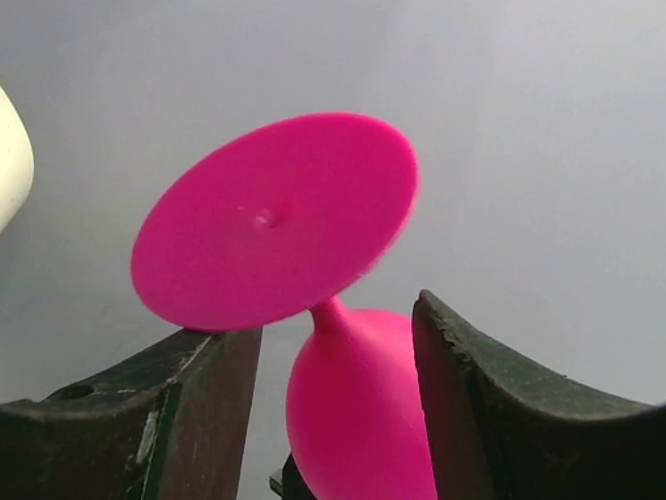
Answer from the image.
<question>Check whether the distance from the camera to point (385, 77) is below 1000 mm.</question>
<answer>yes</answer>
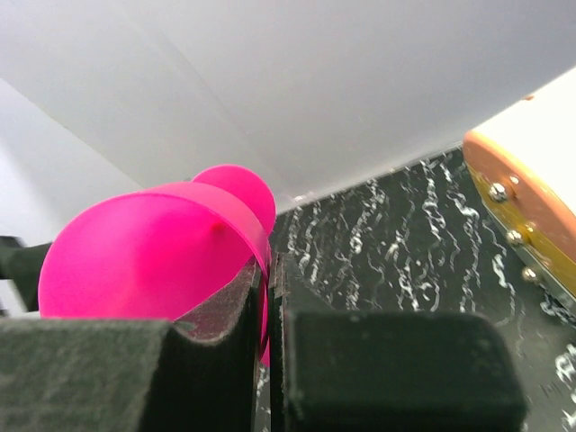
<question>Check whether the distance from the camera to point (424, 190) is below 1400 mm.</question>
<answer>yes</answer>
